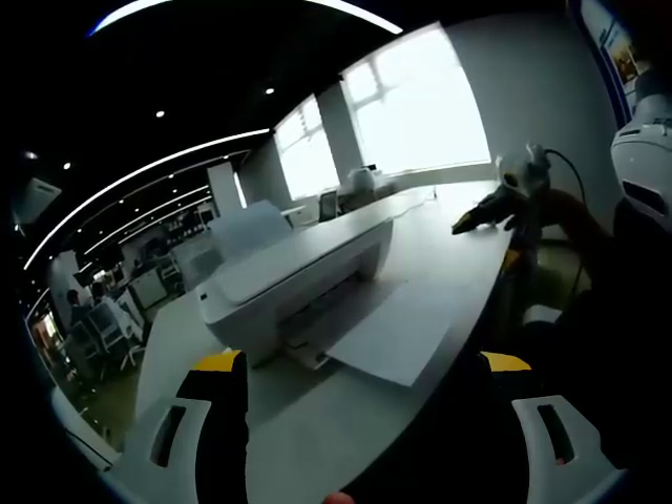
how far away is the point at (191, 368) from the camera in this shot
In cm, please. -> 35.9 centimetres
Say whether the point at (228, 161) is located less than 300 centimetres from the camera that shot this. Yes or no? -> no
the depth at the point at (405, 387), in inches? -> 9.5 inches
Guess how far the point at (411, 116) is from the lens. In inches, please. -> 84.6 inches
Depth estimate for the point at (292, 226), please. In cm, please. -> 347.8 centimetres
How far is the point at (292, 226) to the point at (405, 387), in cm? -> 345.1 centimetres
